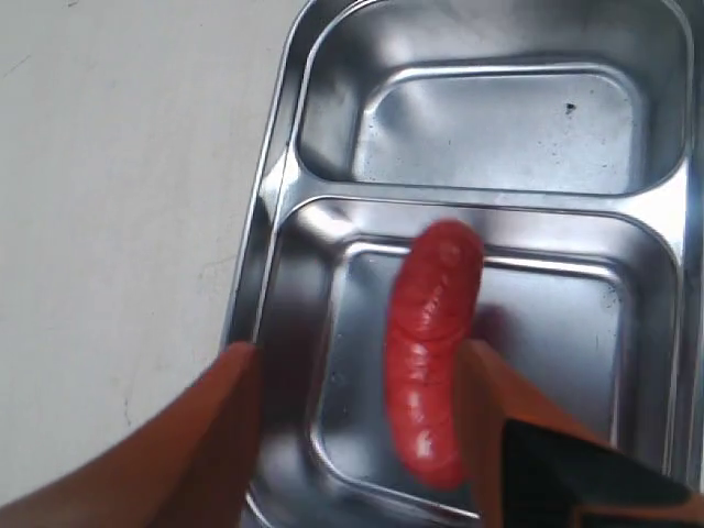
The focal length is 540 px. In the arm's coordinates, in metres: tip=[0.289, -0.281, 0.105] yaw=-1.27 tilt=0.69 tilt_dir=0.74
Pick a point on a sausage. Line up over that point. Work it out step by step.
Sausage: pixel (431, 349)
Going straight down, the gripper lands at: (416, 382)
Offset right in the picture ≈ 0.005 m
Offset up in the picture ≈ 0.011 m
Picture right, in the arm's axes = (cos(yaw), sin(yaw)) = (cos(-1.27), sin(-1.27)) = (0.296, -0.955)
Picture up, in the arm's axes = (-sin(yaw), cos(yaw)) = (0.955, 0.296)
Move = offset right × picture right + offset up × picture up = 0.005 × (0.296, -0.955) + 0.011 × (0.955, 0.296) = (0.012, -0.002) m
Target = tip + move = (0.289, -0.281) + (0.012, -0.002) = (0.301, -0.283) m
Length of the move = √(0.012² + (-0.002)²) = 0.012 m
Already lined up (within 0.02 m)? 0.012 < 0.02, so yes
